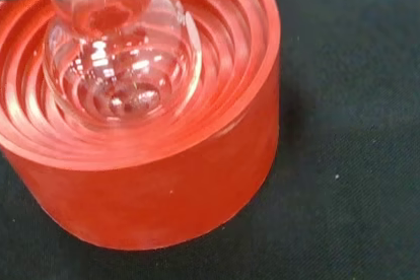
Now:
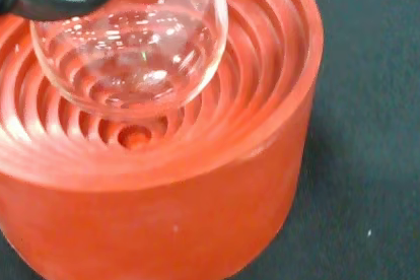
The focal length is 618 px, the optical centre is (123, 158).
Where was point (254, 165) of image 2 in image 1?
[227, 137]
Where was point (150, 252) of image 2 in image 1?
[154, 209]
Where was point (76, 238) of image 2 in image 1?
[95, 203]
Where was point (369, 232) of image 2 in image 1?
[337, 176]
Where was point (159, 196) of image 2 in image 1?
[155, 167]
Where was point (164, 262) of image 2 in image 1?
[167, 215]
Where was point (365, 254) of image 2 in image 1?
[332, 195]
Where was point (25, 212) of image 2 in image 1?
[54, 186]
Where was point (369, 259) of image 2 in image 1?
[336, 199]
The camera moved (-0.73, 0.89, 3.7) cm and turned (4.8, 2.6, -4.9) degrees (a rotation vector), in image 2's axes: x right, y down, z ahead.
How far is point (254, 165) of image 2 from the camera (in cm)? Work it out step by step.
In image 1: (227, 137)
Lens distortion: small
Corrected for the turn = (227, 137) rotated by (-4.8, -2.6, 4.9) degrees = (198, 196)
Disparity in x = 198 - 254 = -56 px
Pixels from centre = 198 - 123 = 75 px
Depth = (focal length × move right - pixels from centre × move ahead) / disparity = (618 × (-0.73) - 75 × 3.7) / (-56) = (-451.14 - 277.5) / (-56) = -728.64 / (-56) = 13.0 cm
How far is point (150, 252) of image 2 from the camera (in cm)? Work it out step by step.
In image 1: (154, 209)
Lens distortion: small
Corrected for the turn = (154, 209) rotated by (-4.8, -2.6, 4.9) degrees = (119, 263)
Disparity in x = 119 - 150 = -31 px
Pixels from centre = 119 - 123 = -4 px
Depth = (focal length × move right - pixels from centre × move ahead) / disparity = (618 × (-0.73) - (-4) × 3.7) / (-31) = (-451.14 - (-14.8)) / (-31) = -436.34 / (-31) = 14.1 cm
